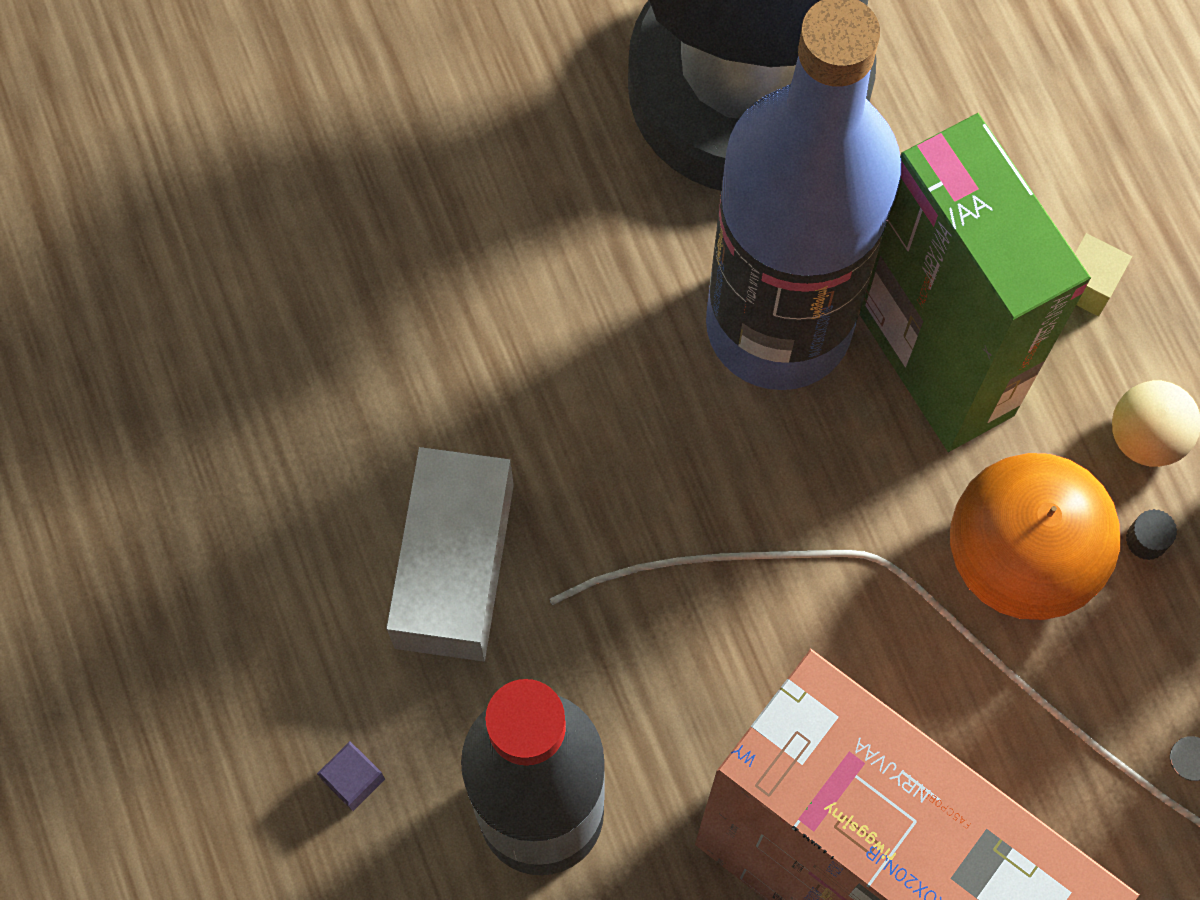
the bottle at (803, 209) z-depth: 91.3 centimeters
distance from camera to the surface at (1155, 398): 105.8 centimeters
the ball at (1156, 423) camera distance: 105.4 centimeters
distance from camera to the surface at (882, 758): 83.6 centimeters
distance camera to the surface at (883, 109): 115.3 centimeters
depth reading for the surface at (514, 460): 109.2 centimeters
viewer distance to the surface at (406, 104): 115.4 centimeters
